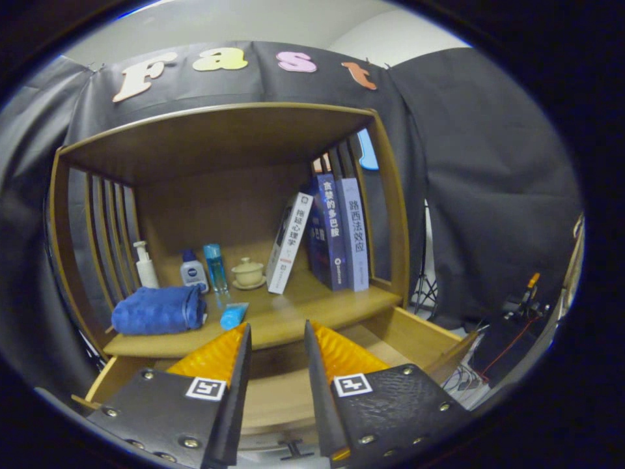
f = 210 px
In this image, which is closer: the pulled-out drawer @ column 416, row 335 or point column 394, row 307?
Comparing how far the pulled-out drawer @ column 416, row 335 and point column 394, row 307 are from the camera, the nearer is the pulled-out drawer @ column 416, row 335.
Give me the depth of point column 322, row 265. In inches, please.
The camera is separated from point column 322, row 265 by 18.5 in.
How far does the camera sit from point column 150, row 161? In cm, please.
In camera coordinates, point column 150, row 161 has a depth of 32.9 cm.
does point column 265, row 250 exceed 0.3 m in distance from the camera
yes
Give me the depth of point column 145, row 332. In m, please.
Point column 145, row 332 sits 0.232 m from the camera.
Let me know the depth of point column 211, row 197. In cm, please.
In this image, the depth of point column 211, row 197 is roughly 53.8 cm.
